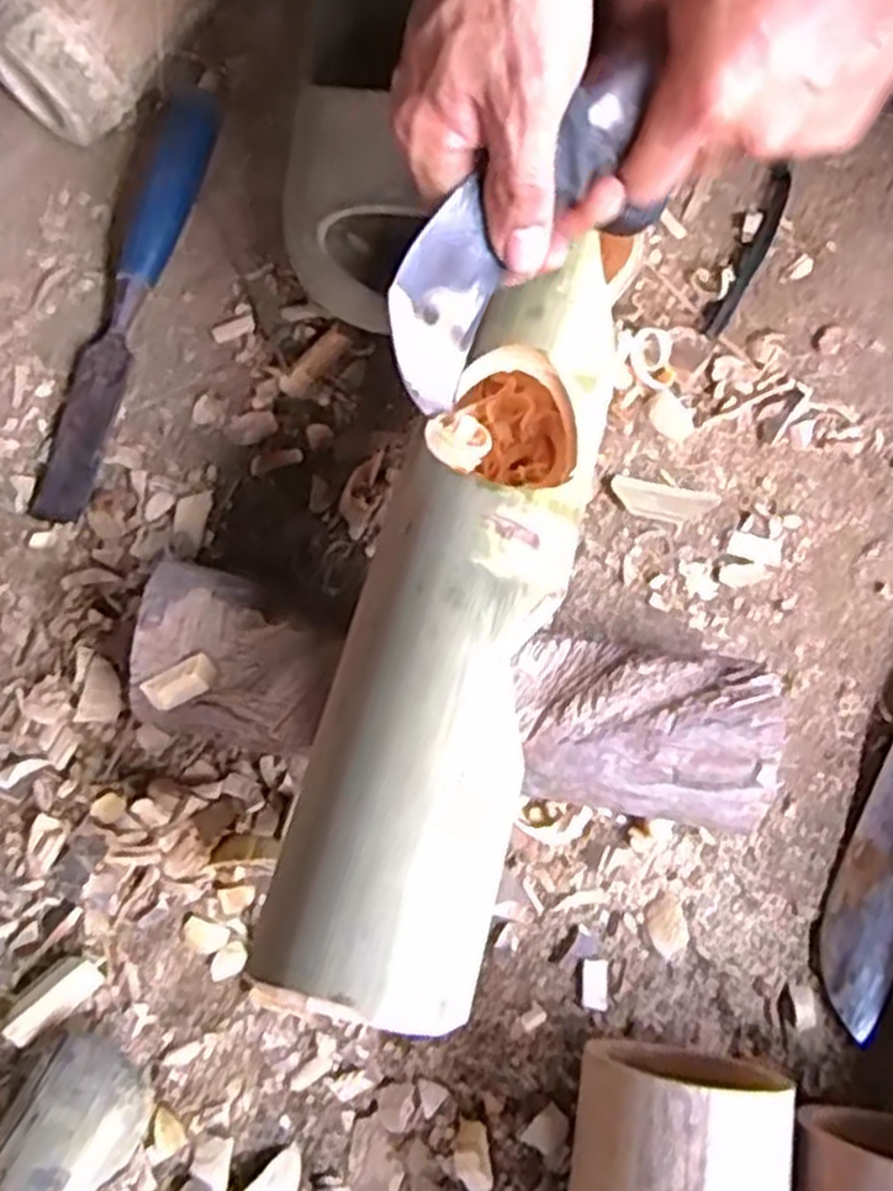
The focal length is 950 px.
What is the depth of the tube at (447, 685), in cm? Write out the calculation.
Endpoints: (585, 236), (386, 1032)
Physical size ≈ 30.1 cm
Apparent size = √((585 - 386)² + (1032 - 236)²) = 820 px
Depth = focal length · physical size / apparent size = 950 · 30.1 / 820 = 34.9 cm
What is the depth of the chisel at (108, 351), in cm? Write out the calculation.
Endpoints: (199, 82), (53, 523)
Physical size ≈ 23.4 cm
Apparent size = √((199 - 53)² + (523 - 82)²) = 465 px
Depth = focal length · physical size / apparent size = 950 · 23.4 / 465 = 47.8 cm
